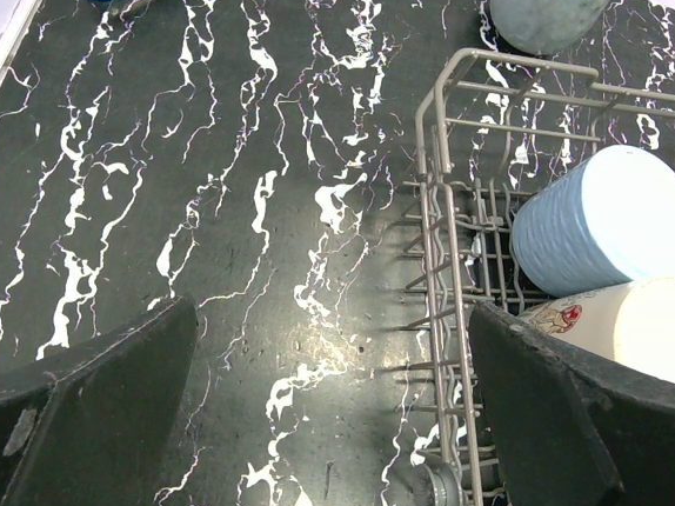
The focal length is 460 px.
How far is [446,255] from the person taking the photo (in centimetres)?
36.8

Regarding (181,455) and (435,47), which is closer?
(181,455)

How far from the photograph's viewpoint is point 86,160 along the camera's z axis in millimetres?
330

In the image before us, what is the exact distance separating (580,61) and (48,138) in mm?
493

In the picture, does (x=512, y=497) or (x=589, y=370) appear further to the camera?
(x=512, y=497)

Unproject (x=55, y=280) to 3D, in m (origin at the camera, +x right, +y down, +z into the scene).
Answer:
(-0.188, 0.018, 0.304)

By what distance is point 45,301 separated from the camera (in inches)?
11.76

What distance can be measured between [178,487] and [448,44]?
429 mm

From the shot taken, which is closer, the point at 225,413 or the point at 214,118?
the point at 225,413

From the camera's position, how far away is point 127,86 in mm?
353

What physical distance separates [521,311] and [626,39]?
351mm

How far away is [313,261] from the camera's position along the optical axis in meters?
0.346

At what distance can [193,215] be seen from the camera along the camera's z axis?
1.103ft

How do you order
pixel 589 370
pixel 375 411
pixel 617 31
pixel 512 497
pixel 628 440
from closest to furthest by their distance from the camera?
pixel 628 440 < pixel 589 370 < pixel 512 497 < pixel 375 411 < pixel 617 31

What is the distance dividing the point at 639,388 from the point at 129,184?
33.4 centimetres

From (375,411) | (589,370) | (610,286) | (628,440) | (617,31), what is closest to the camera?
(628,440)

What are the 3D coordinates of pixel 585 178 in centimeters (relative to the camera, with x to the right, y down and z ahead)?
(16.3, -4.9, 30.2)

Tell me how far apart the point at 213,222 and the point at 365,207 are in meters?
0.118

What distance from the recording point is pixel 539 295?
14.78 inches

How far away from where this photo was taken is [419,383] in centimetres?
33.8

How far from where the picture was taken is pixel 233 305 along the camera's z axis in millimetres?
325

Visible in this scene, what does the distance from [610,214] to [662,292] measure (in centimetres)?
6.1

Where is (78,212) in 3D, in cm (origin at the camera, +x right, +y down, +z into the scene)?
(-18.1, -2.8, 31.9)
